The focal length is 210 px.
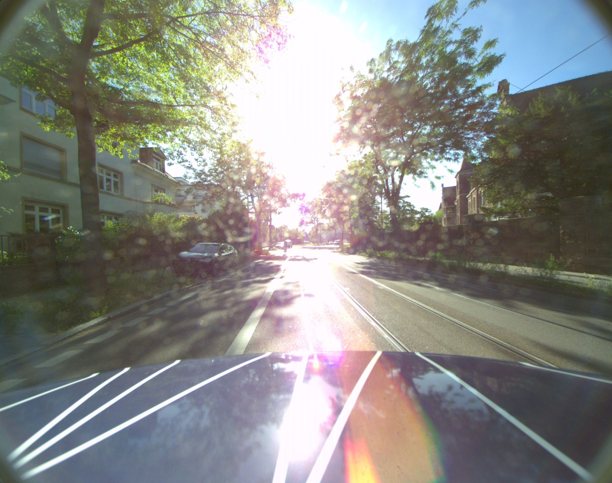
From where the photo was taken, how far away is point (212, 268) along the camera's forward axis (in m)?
10.1

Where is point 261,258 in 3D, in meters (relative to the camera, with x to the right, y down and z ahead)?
(-4.86, 1.50, 22.68)

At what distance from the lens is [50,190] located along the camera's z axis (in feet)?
38.1

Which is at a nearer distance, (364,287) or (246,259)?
(364,287)

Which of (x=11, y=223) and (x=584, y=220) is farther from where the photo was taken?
(x=11, y=223)

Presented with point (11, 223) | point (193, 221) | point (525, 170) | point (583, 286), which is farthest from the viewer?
point (193, 221)

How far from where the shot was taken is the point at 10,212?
32.7ft

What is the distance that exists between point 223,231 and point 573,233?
30.2 metres

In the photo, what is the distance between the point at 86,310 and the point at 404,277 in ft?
34.6

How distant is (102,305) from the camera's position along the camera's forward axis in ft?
16.6

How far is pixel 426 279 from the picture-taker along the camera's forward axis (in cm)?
916

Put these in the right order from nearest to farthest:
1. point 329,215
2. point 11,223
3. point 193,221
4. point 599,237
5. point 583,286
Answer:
point 583,286 → point 599,237 → point 11,223 → point 193,221 → point 329,215

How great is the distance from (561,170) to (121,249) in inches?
869

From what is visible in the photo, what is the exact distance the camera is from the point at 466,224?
1307cm

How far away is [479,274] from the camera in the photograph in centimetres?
840

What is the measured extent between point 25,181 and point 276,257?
17.1 m

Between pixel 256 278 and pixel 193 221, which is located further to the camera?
pixel 193 221

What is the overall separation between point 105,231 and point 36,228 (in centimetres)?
460

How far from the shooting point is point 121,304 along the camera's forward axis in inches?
211

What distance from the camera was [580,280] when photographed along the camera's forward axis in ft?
23.7

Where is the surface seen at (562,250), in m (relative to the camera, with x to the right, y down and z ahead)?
(9.90, 0.24, 8.33)

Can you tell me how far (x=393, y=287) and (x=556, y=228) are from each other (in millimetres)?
7324

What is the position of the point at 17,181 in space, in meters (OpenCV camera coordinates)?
(-13.85, -3.00, 10.27)
